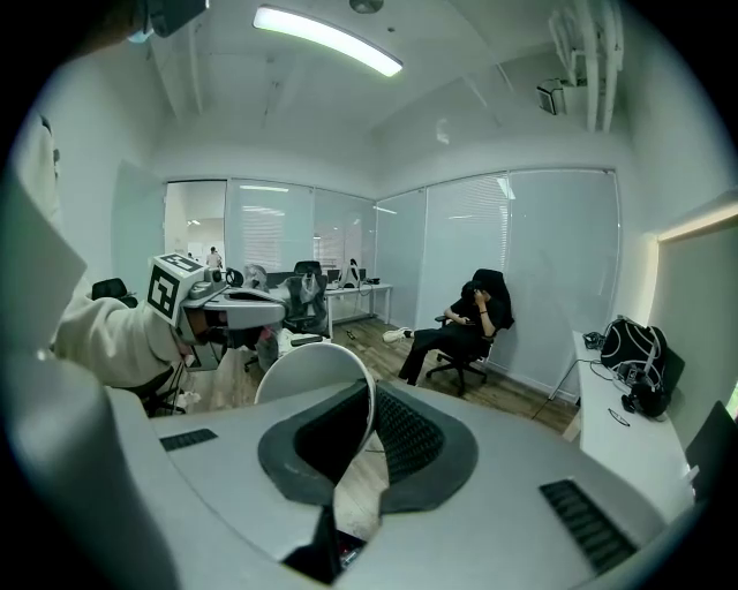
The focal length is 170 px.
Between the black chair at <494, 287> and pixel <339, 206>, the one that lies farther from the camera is pixel <339, 206>.
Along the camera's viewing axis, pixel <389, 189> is 2.78 metres out.
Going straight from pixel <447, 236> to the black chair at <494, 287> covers 0.93 metres.
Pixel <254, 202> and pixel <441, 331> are 2.80 metres apart.
